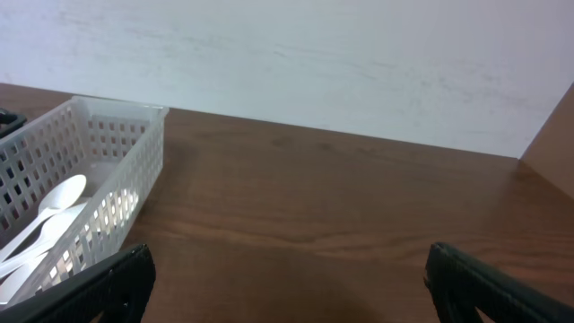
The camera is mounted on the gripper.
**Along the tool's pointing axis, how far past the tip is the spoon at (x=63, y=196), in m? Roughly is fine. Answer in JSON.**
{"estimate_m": 0.20}

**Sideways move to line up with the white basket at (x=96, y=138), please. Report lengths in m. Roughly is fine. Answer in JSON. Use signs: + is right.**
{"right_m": -0.25}

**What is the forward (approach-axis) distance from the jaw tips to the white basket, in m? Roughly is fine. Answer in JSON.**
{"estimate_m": 0.29}

